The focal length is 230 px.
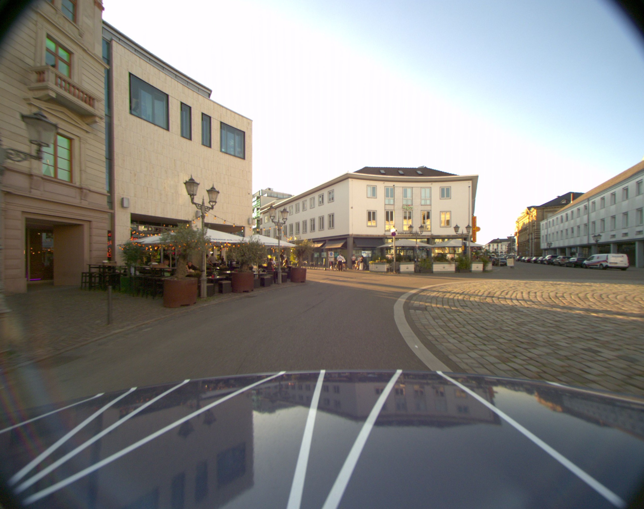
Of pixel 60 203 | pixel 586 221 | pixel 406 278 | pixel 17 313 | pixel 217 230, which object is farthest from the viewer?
pixel 586 221

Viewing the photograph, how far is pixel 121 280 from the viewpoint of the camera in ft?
31.0

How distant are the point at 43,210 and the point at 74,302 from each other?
4.65 metres

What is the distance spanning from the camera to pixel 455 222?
92.0ft

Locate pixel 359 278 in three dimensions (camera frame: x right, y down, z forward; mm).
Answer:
(2738, 1617, 16994)

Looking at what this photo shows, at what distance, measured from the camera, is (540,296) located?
8545 mm

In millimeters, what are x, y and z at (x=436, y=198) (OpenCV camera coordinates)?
(14220, -7321, 28361)

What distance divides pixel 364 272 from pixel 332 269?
4.02 metres

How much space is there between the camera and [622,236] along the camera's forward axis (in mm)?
30992

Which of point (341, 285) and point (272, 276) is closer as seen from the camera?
point (341, 285)

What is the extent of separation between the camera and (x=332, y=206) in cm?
3050

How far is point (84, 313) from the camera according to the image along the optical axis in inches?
274

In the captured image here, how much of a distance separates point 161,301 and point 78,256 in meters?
8.36

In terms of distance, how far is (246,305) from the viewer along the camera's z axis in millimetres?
8383

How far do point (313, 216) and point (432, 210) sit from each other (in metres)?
16.0

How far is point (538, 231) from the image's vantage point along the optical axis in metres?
73.1

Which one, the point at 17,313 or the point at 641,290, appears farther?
the point at 641,290

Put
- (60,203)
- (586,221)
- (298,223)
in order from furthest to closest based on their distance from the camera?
(586,221) → (298,223) → (60,203)

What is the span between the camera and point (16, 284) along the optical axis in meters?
8.83

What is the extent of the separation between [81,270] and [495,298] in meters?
18.8

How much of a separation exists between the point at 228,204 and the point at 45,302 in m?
12.6

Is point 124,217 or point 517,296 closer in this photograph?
point 517,296

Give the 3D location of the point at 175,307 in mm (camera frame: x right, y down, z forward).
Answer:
(-4677, 1592, 7160)
